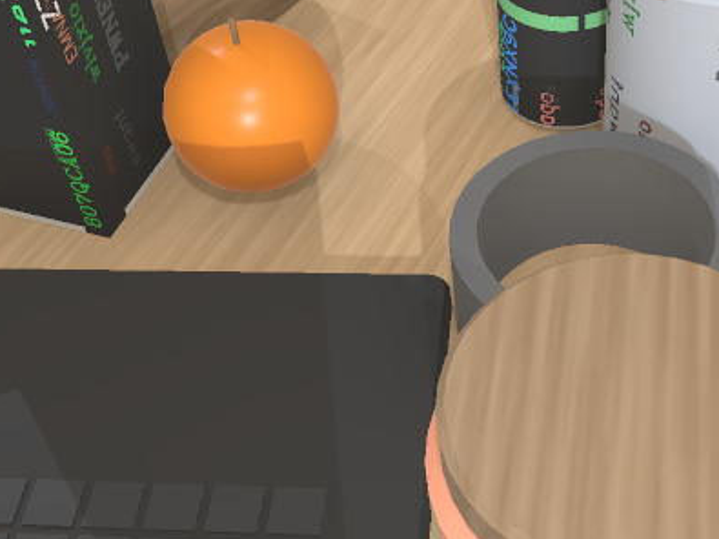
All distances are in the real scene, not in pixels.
The distance from the spot at (510, 383) to the spot at (696, 150) is 0.20 metres.
The spot at (317, 341) has a depth from the camera of 0.43 metres.
The depth at the spot at (510, 383) is 0.26 metres.
The camera sees the spot at (193, 325) at a depth of 0.44 metres.
